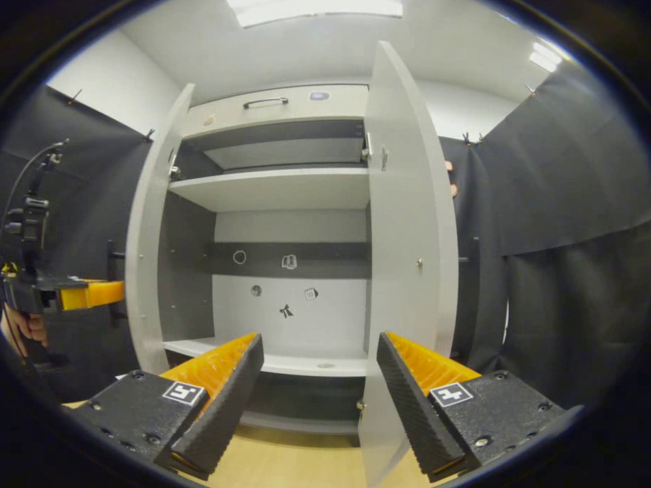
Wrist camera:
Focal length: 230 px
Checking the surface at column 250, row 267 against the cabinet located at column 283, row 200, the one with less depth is the cabinet located at column 283, row 200.
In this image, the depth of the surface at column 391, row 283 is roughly 10 inches.
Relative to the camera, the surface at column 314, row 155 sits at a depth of 25 inches.
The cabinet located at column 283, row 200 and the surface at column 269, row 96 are 13 inches apart.
